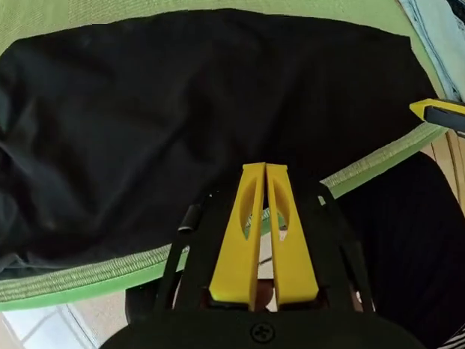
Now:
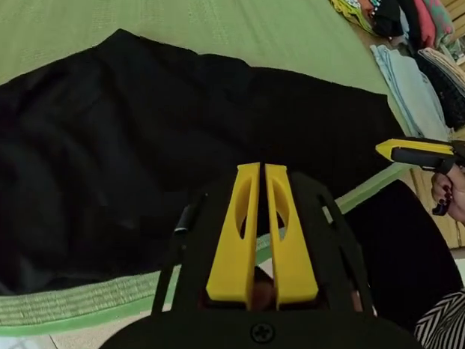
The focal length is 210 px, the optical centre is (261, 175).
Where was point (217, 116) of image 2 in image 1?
[131, 84]
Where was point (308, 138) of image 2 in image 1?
[261, 95]
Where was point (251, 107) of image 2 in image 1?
[177, 63]
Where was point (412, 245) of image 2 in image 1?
[426, 242]
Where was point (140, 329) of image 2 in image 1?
on the gripper
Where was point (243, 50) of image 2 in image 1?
out of view
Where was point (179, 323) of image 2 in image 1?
on the gripper
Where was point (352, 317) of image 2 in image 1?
on the gripper
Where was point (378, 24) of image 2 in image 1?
out of view
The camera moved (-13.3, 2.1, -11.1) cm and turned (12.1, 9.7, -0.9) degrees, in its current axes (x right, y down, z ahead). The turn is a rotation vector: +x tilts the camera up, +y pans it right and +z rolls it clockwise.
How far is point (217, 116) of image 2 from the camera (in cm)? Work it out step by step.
Same point in image 1: (131, 84)
Lens distortion: too large to triangulate
Depth by eye ≈ 32.5 cm
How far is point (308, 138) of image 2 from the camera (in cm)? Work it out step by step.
Same point in image 1: (261, 95)
Lens distortion: small
Corrected for the turn = (261, 95) rotated by (-12.1, -9.7, 0.9) degrees = (227, 142)
Disparity in x = 227 - 308 = -81 px
Pixels from centre = 227 - 261 = -34 px
Depth = (focal length · move right - pixels from centre · move ahead) / disparity = (210 · (-13.3) - (-34) · (-11.1)) / (-81) = (-2793 - 377.4) / (-81) = -3170.4 / (-81) = 39.1 cm
